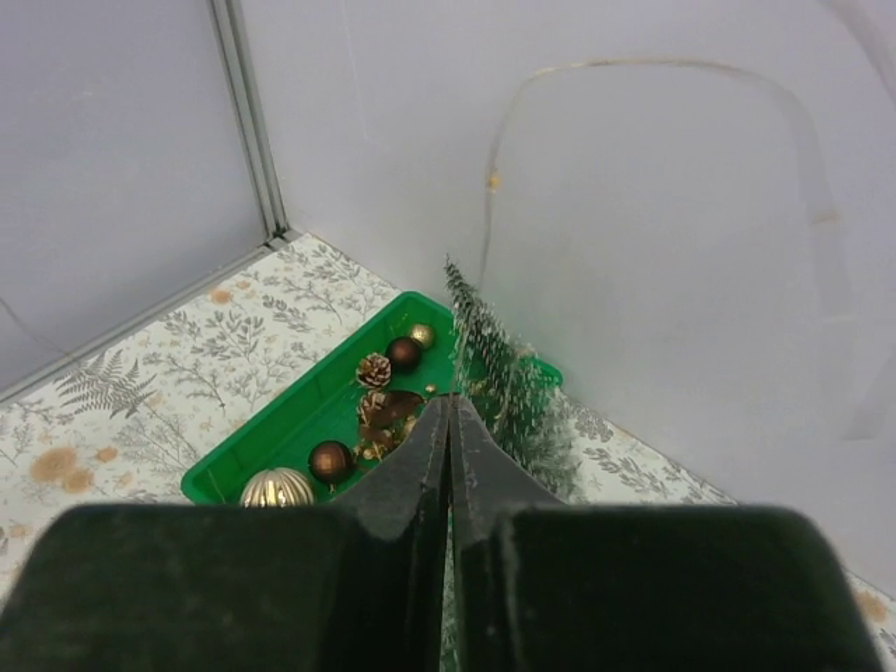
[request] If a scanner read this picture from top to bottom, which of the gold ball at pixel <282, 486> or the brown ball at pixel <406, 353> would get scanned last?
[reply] the gold ball
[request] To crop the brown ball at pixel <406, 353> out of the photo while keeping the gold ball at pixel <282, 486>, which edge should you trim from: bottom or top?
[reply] top
